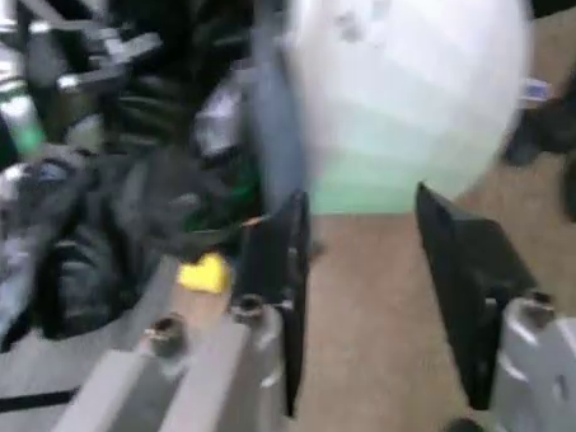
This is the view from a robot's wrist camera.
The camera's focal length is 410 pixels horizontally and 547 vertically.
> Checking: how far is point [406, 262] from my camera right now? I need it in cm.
53.4 centimetres
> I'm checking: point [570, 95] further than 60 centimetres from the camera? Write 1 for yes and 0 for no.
0
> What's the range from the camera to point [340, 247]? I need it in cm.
61.6 centimetres
